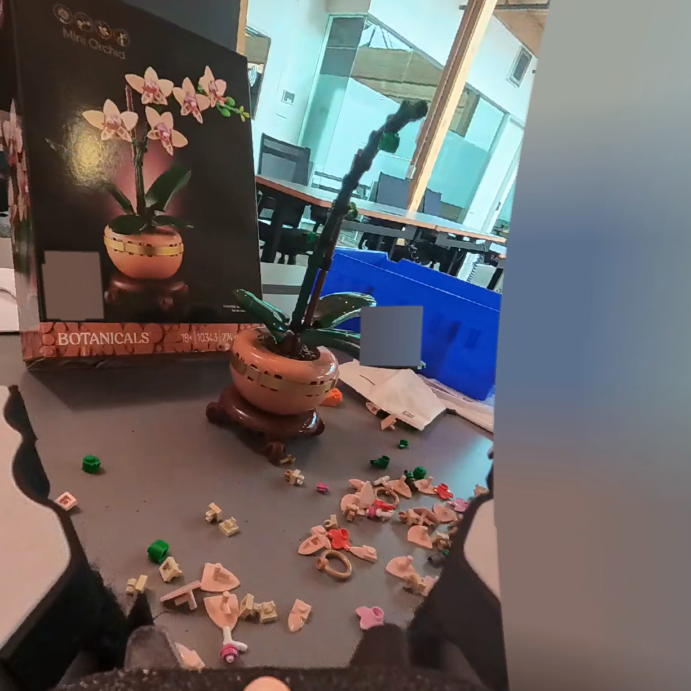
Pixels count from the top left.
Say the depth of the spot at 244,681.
~4.7 centimeters
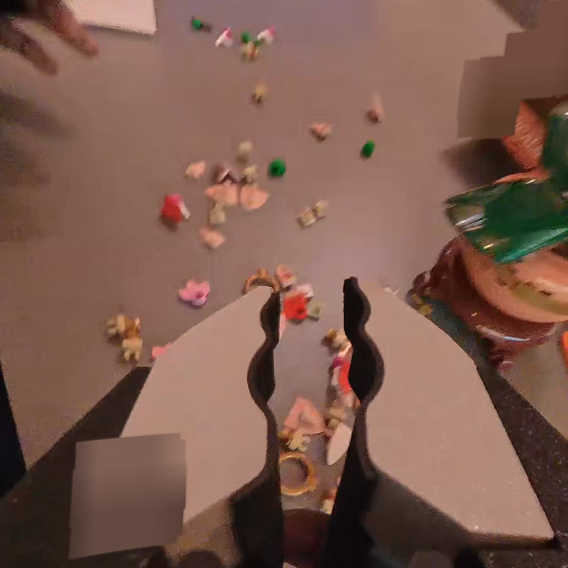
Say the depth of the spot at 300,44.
~39.8 centimeters
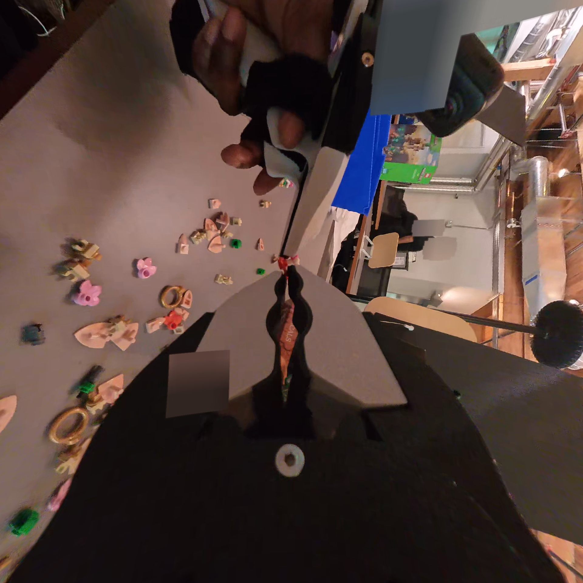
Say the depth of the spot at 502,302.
~437.8 centimeters
